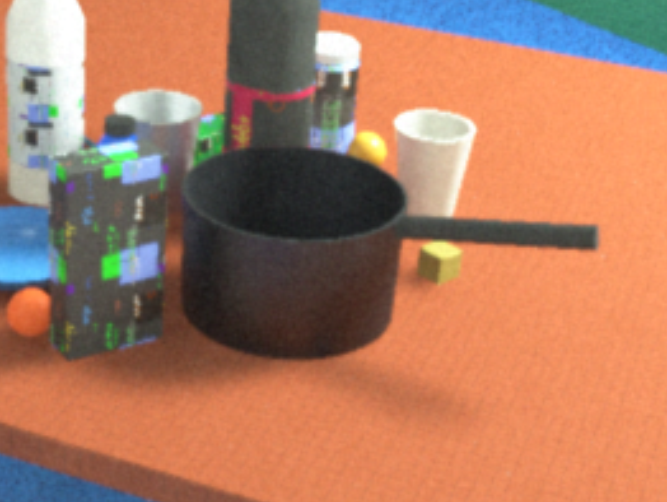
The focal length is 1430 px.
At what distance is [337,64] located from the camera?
1.538 metres

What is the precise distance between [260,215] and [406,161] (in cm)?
17.9

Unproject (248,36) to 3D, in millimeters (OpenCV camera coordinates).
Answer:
(-80, -202, 1336)

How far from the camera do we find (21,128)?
4.646 ft

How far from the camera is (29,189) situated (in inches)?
56.84

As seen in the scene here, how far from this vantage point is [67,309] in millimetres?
1170

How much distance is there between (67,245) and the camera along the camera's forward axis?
3.750 ft

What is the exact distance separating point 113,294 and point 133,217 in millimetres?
70

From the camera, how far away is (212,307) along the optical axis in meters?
1.227

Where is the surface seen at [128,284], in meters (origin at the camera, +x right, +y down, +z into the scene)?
(-0.172, 0.028, 1.194)

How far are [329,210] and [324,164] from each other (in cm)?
4.7

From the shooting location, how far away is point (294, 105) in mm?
1370

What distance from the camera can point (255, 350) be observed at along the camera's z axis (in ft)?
4.015

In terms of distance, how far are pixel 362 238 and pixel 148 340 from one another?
20.8cm
